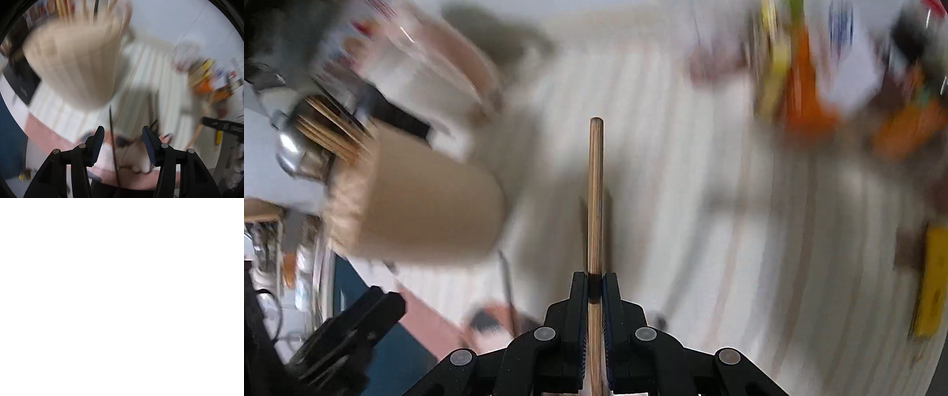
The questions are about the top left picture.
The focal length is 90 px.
[request] How far does the camera sit from the dark chopstick @ (112, 140)?
[reply] 23.3 centimetres.
[request] Tell me the distance from the viewpoint to the surface at (187, 134).
[reply] 27.3 centimetres.
[request] Find the depth of the surface at (190, 97).
[reply] 32.6 centimetres.
[request] What's the camera depth reading for the surface at (152, 101)?
[reply] 28.6 centimetres.
[request] I'd like the distance from the camera to the surface at (151, 142).
[reply] 8.3 centimetres.
[request] Give me the depth of the surface at (91, 164).
[reply] 6.1 centimetres.
[request] Compare the surface at (140, 163) with the surface at (94, 144): which one is closer to the camera?
[reply] The surface at (94, 144).
